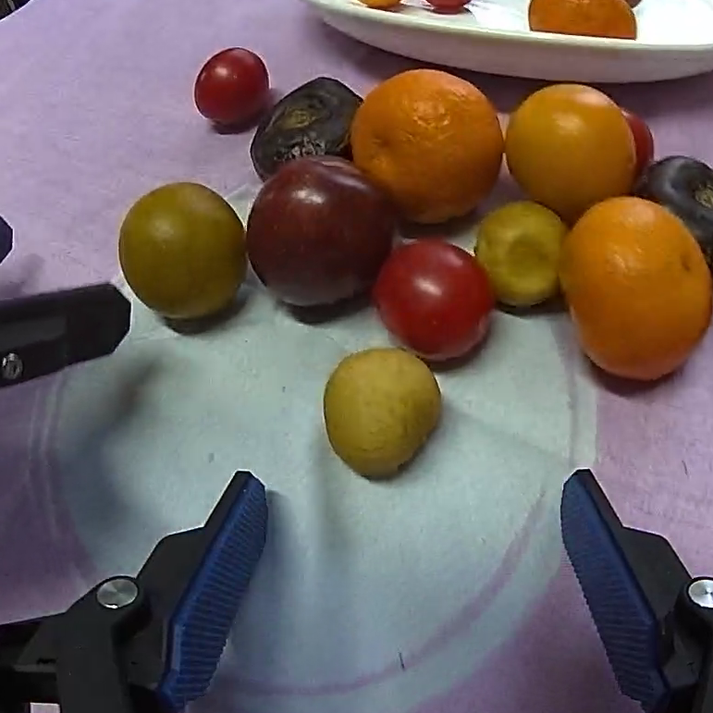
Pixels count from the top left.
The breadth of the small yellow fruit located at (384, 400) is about 27 mm.
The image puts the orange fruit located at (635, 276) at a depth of 118 mm.
